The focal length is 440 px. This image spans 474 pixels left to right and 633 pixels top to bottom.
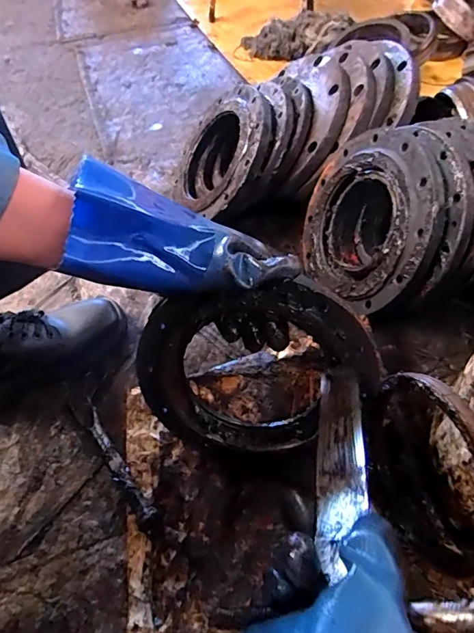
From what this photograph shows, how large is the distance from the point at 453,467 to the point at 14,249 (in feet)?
1.42

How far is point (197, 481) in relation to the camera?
503 millimetres

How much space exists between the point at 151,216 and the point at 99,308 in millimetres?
328

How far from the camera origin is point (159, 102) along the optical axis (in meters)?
1.06

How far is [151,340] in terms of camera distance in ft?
1.48

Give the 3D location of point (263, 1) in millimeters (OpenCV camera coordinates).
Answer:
(90, -1057, 1490)

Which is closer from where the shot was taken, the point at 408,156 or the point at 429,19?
the point at 408,156

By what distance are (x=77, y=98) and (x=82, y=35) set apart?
13.31 inches

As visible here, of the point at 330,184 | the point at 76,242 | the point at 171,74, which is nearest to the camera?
the point at 76,242

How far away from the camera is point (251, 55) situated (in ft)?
3.73

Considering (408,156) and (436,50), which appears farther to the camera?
(436,50)

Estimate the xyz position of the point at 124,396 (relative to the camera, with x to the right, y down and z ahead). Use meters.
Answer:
(-0.150, 0.107, 0.595)

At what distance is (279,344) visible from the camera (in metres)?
0.44

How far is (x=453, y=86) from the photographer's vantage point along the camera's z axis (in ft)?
2.25

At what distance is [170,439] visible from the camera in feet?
1.75

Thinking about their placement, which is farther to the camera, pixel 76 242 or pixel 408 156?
pixel 408 156

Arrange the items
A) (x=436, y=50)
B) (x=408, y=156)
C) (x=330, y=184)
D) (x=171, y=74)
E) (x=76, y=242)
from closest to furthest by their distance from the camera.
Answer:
(x=76, y=242)
(x=408, y=156)
(x=330, y=184)
(x=436, y=50)
(x=171, y=74)

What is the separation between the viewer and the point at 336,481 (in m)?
0.31

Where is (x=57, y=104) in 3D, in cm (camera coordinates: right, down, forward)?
(-43.4, -51.1, 107.1)

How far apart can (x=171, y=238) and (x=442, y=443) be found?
0.34m

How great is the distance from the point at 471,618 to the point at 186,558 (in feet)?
1.03

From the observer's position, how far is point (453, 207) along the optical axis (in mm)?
487

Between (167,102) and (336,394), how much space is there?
90.6 cm
